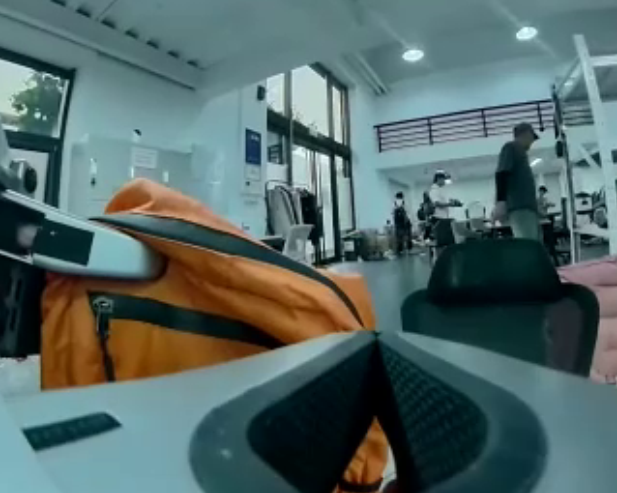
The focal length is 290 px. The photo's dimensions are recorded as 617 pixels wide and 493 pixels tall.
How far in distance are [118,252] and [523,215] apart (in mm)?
2568

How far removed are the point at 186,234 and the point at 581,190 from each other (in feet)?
22.600

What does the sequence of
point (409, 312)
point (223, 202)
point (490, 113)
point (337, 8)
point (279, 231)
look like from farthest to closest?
1. point (490, 113)
2. point (279, 231)
3. point (223, 202)
4. point (337, 8)
5. point (409, 312)

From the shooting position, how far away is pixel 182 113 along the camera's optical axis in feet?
9.292

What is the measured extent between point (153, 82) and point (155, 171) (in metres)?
1.013

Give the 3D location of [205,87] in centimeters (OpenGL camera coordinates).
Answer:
(-116.4, 163.0, -284.2)

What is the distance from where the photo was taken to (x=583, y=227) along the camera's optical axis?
1217 millimetres

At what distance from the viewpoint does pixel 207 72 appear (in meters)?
2.805

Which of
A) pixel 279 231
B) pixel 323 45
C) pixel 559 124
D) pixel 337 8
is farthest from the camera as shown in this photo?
pixel 279 231

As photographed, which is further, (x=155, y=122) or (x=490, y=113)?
(x=490, y=113)

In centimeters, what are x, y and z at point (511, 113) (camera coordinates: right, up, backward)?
(399.6, 257.3, -447.4)

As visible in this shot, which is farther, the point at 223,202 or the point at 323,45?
the point at 223,202

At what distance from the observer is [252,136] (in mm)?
3739

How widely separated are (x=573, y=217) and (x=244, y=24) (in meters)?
2.900

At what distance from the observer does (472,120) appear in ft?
15.934

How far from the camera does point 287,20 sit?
2.013 m

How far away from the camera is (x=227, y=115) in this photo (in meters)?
3.356

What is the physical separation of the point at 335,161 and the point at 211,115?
2890 millimetres

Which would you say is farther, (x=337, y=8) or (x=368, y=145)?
(x=368, y=145)

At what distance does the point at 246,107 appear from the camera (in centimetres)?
360.8

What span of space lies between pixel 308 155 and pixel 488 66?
4290 millimetres

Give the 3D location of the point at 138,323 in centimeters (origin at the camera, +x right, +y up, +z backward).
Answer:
(-10.5, -5.0, -17.8)

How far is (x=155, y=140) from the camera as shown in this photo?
2612 mm
